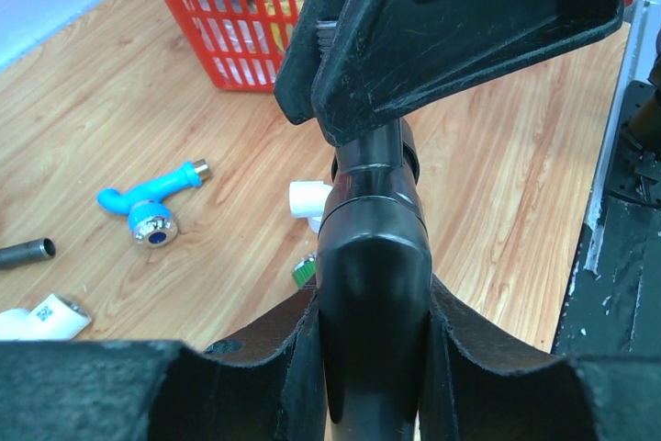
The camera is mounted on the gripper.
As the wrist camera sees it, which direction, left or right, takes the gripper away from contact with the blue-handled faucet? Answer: Right
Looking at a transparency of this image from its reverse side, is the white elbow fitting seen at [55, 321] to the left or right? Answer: Right
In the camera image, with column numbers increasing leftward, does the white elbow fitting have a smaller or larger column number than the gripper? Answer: Larger
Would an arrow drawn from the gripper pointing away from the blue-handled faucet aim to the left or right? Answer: Right
